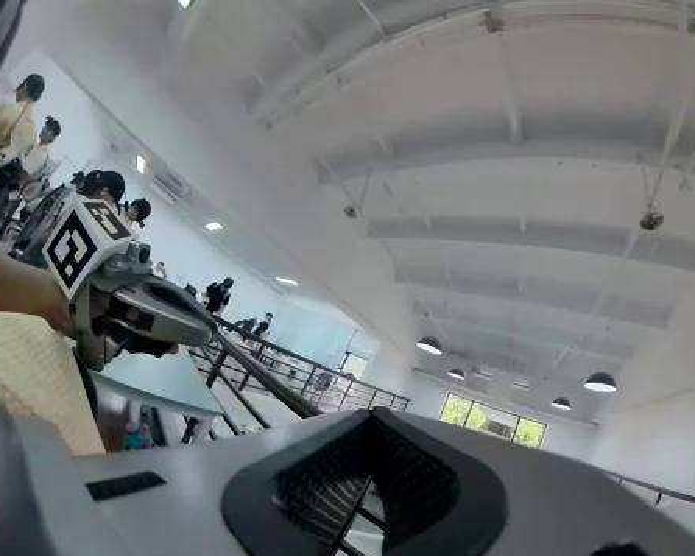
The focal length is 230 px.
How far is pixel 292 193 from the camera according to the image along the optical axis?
12.027 ft

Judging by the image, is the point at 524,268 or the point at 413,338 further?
the point at 413,338

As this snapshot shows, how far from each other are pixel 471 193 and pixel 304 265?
2.877m

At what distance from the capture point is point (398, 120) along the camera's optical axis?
241.0cm

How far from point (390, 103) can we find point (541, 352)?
6.051m

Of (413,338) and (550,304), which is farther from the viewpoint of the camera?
(413,338)

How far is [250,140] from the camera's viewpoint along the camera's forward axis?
303.6 centimetres

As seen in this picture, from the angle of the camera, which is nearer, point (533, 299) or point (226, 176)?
point (226, 176)

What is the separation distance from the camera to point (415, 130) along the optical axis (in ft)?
7.926

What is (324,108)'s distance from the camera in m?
2.654

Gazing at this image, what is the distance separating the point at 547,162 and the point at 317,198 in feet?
10.836

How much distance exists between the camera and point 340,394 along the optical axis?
16.970 ft

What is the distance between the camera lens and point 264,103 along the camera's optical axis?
104.28 inches

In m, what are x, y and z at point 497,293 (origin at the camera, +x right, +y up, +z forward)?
(2.873, -0.270, 3.954)

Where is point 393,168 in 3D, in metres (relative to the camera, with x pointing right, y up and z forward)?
(0.568, 1.420, 2.874)

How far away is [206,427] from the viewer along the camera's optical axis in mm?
1023

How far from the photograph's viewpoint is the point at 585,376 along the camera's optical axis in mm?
3772

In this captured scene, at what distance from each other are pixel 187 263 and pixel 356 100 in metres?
6.393

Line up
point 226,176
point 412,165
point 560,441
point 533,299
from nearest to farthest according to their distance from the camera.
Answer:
point 412,165 → point 226,176 → point 533,299 → point 560,441

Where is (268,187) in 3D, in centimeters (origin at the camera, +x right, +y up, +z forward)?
(-119.4, 135.9, 342.1)

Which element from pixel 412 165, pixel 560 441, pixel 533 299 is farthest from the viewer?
pixel 560 441

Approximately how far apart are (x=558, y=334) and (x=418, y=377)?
3839 mm

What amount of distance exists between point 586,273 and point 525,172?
199.6 centimetres
